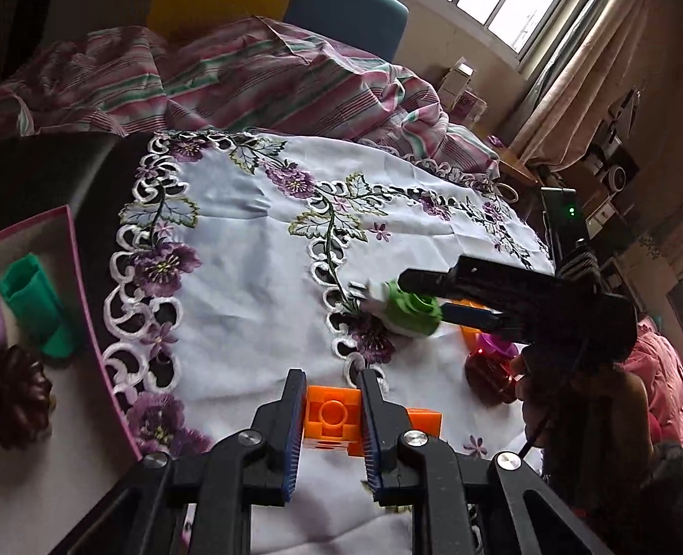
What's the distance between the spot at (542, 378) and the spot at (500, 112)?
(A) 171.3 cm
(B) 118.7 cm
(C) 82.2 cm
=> (A)
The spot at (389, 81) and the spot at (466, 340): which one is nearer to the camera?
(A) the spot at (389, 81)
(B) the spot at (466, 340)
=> (B)
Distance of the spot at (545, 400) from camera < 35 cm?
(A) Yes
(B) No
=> (A)
